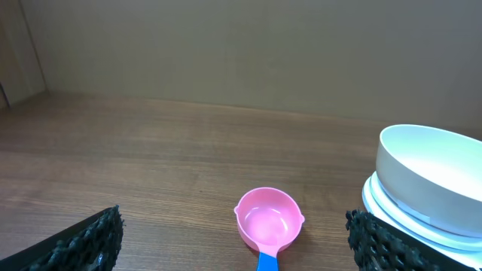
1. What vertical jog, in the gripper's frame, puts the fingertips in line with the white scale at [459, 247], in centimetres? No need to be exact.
15 cm down
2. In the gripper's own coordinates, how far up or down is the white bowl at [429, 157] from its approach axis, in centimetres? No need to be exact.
11 cm down
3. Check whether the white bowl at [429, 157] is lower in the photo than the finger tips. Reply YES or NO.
NO
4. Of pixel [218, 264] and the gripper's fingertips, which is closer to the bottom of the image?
pixel [218, 264]
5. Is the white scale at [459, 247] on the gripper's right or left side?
right
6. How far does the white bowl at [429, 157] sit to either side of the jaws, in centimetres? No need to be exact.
28 cm to the right
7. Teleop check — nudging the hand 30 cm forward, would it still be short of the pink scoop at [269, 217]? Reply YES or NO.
NO
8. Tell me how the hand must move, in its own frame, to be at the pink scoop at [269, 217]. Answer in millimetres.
36 mm to the right / 153 mm down / 157 mm forward
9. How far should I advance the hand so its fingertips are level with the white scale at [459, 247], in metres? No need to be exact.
roughly 0.11 m
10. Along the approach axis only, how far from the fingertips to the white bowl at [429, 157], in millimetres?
roughly 234 mm
